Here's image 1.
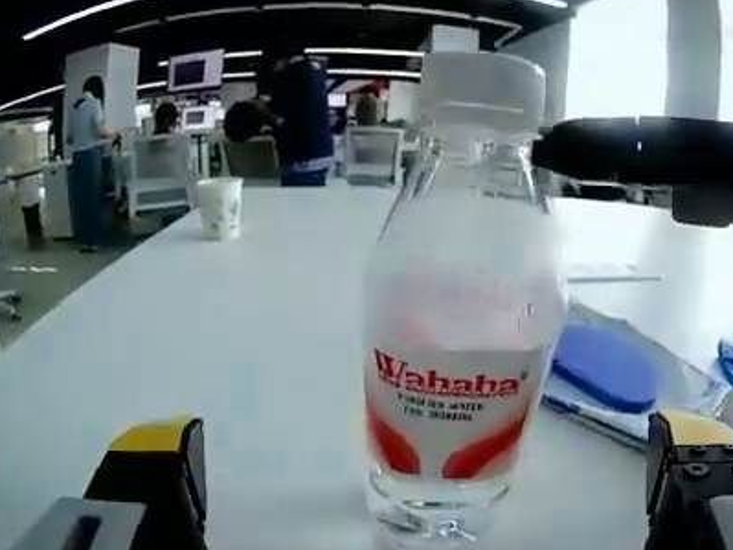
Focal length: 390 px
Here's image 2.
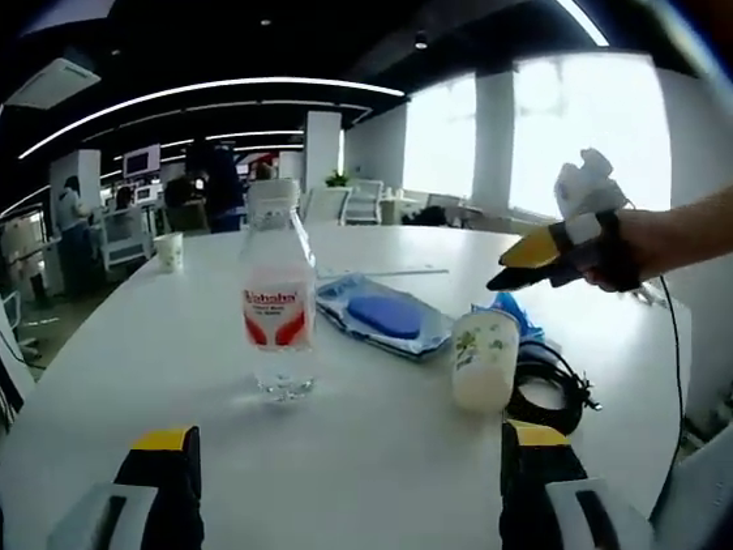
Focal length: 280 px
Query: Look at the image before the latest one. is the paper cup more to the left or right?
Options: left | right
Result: left
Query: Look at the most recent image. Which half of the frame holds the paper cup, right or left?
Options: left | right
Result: right
